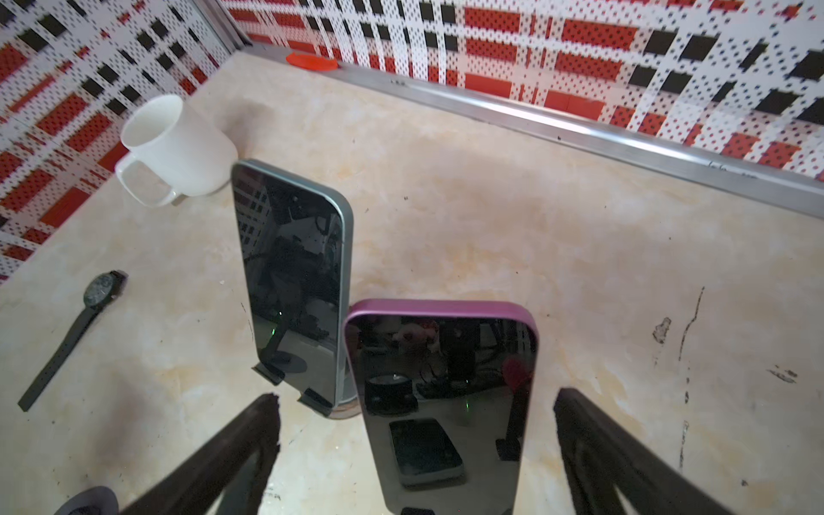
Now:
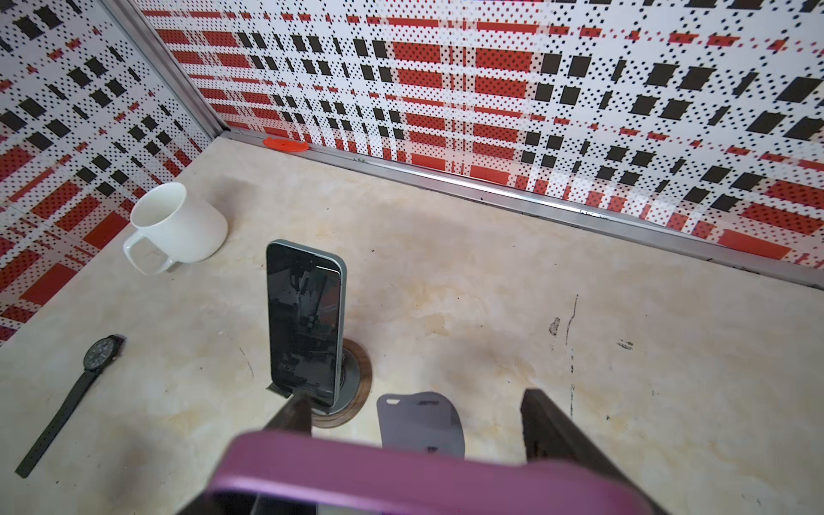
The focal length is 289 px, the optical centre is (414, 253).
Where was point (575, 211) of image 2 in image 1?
[701, 163]
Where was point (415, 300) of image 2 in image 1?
[456, 268]
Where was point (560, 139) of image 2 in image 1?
[711, 42]
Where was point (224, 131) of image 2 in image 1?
[245, 45]
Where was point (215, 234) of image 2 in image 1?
[222, 164]
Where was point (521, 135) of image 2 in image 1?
[641, 38]
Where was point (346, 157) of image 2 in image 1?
[382, 78]
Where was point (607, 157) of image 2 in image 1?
[791, 73]
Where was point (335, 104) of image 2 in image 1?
[370, 1]
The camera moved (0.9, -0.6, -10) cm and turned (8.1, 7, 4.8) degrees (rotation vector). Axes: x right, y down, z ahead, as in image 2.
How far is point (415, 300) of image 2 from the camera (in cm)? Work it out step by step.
Match in image 1: (456, 268)
Lens distortion: small
Without the rotation = (456, 268) rotated by (-8.1, -7, -4.8) degrees = (424, 307)
Shift in x = 424 − 415 = 9 px, too small to triangulate
Depth by eye ≈ 39.0 cm
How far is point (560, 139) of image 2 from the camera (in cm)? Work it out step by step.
Match in image 1: (711, 42)
Lens distortion: small, but non-square pixels can throw off triangulation
Depth by eye ≈ 40.9 cm
